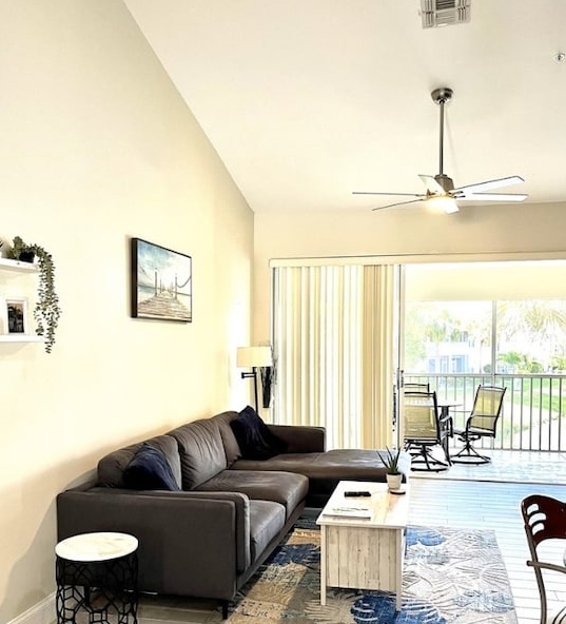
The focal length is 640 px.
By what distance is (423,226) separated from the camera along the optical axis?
665cm

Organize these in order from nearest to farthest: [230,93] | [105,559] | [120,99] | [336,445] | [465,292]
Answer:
[105,559]
[120,99]
[230,93]
[336,445]
[465,292]

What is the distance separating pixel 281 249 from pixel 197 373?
210 centimetres

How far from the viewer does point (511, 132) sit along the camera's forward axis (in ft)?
17.1

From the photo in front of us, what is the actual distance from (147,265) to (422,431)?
411 centimetres

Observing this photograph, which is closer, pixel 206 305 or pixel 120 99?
pixel 120 99

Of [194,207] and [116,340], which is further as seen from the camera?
[194,207]

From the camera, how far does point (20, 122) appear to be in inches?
123

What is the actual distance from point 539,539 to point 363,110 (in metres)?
3.51

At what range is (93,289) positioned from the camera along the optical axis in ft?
12.5

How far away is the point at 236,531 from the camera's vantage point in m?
3.27

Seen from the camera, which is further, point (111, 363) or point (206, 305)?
point (206, 305)

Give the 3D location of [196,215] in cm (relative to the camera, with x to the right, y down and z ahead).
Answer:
(-74, -82, 545)

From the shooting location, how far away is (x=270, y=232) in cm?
705

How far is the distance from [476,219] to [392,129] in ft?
5.61

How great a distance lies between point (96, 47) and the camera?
385 centimetres

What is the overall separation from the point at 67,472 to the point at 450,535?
109 inches

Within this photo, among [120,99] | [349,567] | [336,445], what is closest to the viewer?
[349,567]

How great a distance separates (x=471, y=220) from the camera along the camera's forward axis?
6.53 meters

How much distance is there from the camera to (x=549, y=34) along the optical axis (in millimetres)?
4068

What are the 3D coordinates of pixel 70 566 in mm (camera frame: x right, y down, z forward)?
(-1092, 1304, 3321)

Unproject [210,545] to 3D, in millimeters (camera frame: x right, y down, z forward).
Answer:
(-366, 1172, 3255)

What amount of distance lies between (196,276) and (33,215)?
2.31 meters
